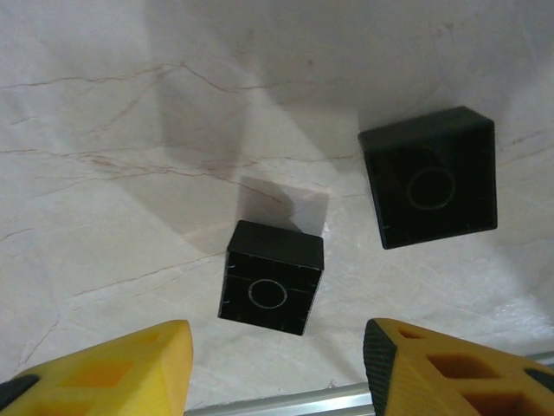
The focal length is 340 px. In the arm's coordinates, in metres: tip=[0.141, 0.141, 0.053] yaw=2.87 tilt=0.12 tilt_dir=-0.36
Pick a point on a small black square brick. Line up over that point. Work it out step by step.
Small black square brick: pixel (273, 268)
Going straight down, the gripper lands at: (286, 284)
Offset right in the image ≈ -0.005 m
Offset up in the image ≈ 0.006 m
Image right, in the arm's axes = (cos(yaw), sin(yaw)) = (cos(2.87), sin(2.87)) = (-0.963, 0.268)
Image up, in the arm's axes = (-sin(yaw), cos(yaw)) = (-0.268, -0.963)
Move = offset right × image right + offset up × image up = -0.005 × (-0.963, 0.268) + 0.006 × (-0.268, -0.963) = (0.003, -0.007) m
New position = tip + move = (0.141, 0.141) + (0.003, -0.007) = (0.144, 0.134) m
Length of the move = √(0.003² + (-0.007)²) = 0.008 m
Lined up before the move (within 0.02 m)? 0.008 < 0.02, so yes
